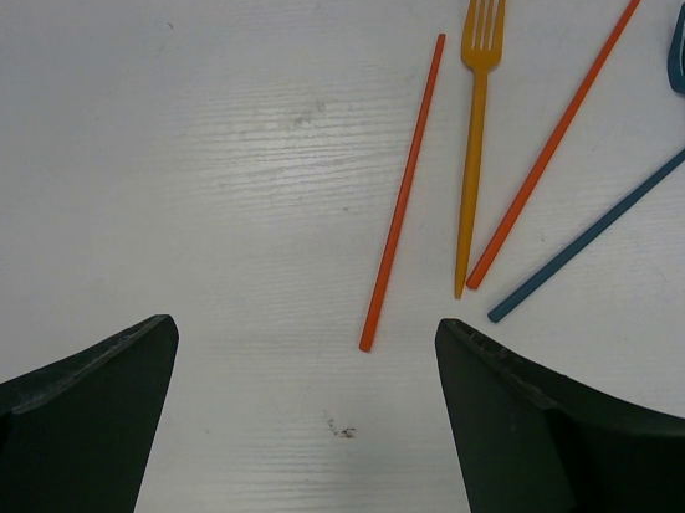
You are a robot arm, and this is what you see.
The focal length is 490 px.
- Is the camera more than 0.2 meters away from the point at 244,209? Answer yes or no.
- yes
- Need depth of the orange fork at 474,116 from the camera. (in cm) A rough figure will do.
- Estimated at 28 centimeters.
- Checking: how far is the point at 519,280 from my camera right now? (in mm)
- About 277 millimeters.
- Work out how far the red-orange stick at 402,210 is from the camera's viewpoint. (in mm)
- The red-orange stick at 402,210 sits about 281 millimeters away.
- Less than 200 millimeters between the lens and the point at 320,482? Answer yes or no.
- no
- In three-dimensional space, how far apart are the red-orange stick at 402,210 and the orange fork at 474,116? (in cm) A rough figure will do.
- It comes to 7 centimeters.
